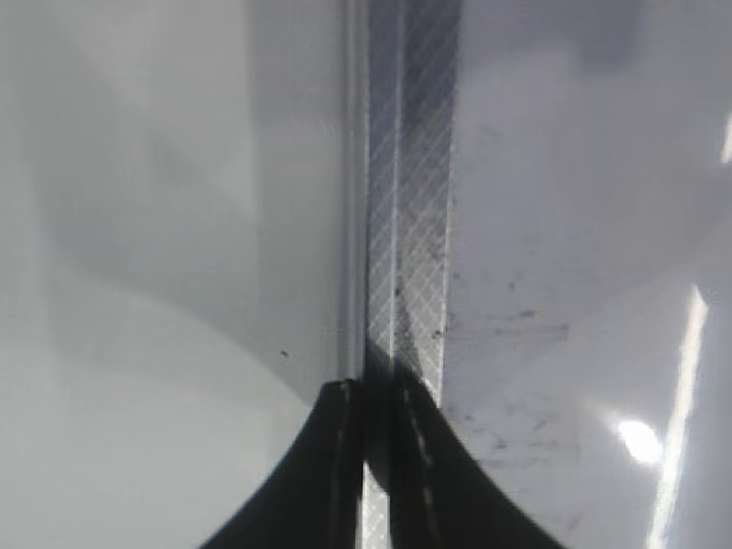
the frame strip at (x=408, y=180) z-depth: 11.0 cm
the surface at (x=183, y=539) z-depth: 13.2 cm
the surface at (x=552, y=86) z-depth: 11.0 cm
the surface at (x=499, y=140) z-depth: 11.2 cm
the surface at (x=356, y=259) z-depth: 11.8 cm
